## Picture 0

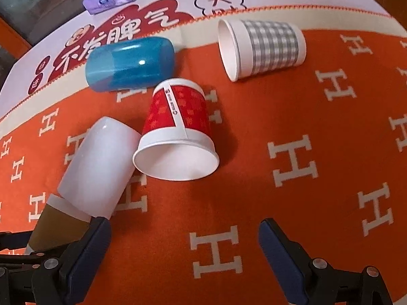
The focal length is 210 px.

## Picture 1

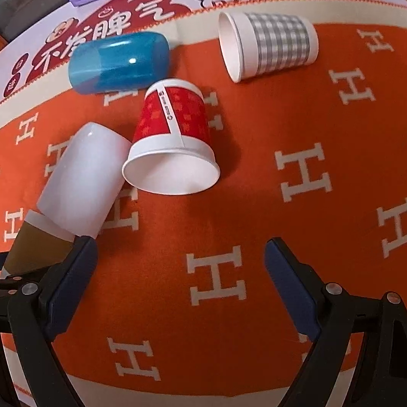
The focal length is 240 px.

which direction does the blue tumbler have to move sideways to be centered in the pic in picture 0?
right
